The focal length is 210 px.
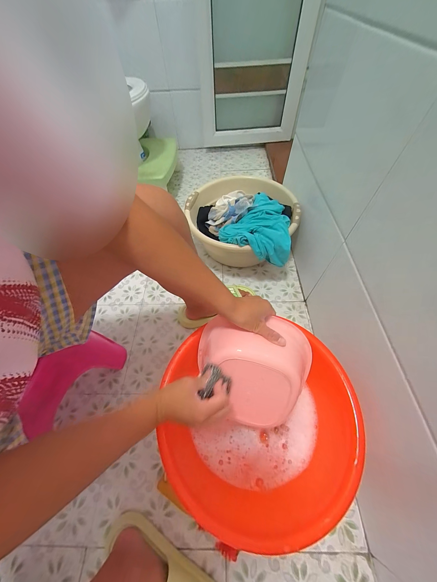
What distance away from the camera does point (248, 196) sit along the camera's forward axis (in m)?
0.843

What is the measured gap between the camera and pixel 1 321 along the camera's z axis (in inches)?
6.76

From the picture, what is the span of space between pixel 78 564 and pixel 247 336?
608mm

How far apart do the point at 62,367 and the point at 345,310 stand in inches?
32.26

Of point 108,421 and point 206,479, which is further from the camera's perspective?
point 206,479

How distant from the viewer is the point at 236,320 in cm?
35.9

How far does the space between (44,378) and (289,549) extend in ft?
1.677

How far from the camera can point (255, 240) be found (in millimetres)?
663

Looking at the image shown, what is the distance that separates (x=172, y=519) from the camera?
0.477 meters

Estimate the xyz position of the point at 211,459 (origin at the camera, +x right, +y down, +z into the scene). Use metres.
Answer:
(-0.014, 0.346, 0.433)

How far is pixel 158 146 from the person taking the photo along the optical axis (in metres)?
1.228

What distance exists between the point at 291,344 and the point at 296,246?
0.636 meters

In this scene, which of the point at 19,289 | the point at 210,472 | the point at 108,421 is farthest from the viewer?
the point at 210,472

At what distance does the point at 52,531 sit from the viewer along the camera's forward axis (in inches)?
18.54

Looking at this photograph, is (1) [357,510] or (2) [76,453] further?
(1) [357,510]

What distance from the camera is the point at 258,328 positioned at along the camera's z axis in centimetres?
37.8

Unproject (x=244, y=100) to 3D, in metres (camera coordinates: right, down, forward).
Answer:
(0.138, -1.020, 1.125)

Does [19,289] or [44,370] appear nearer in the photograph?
[19,289]

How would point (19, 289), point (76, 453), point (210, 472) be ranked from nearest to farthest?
1. point (19, 289)
2. point (76, 453)
3. point (210, 472)

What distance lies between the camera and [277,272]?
830 mm

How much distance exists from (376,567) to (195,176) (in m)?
1.591

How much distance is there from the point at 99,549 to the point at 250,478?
0.370m

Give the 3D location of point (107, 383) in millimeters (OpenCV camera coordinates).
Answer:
(-339, 282, 640)
